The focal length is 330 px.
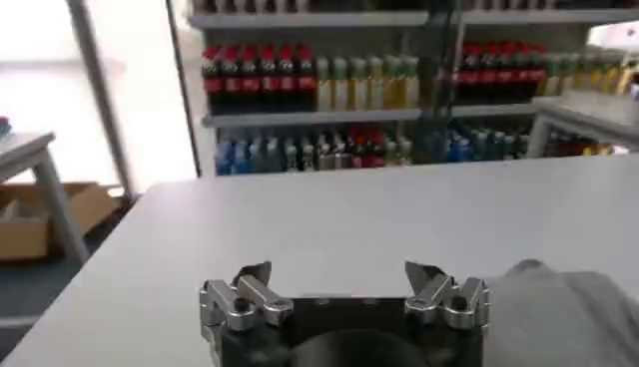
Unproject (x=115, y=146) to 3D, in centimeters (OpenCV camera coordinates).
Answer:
(-117.8, -23.9, 187.9)

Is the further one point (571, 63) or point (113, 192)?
point (113, 192)

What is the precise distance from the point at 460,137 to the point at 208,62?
1.132m

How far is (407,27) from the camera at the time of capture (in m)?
1.542

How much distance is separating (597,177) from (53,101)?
235.2 cm

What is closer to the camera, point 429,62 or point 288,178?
point 288,178

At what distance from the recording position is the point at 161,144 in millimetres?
1931

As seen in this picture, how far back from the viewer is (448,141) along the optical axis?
1483 mm

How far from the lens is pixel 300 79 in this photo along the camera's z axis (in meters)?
1.279

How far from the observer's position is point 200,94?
1.362m

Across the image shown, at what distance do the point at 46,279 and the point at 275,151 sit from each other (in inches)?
46.10

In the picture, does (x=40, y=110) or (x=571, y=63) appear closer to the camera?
(x=571, y=63)

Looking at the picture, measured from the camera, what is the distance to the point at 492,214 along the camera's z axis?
47.9 centimetres

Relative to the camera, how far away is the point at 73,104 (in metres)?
1.811

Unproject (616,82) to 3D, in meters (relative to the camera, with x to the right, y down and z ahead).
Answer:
(1.278, -0.456, 1.415)

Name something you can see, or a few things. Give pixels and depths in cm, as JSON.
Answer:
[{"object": "shirt", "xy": [559, 309], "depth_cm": 30.1}]

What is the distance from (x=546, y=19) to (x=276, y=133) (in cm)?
119.7

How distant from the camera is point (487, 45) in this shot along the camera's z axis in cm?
143.4
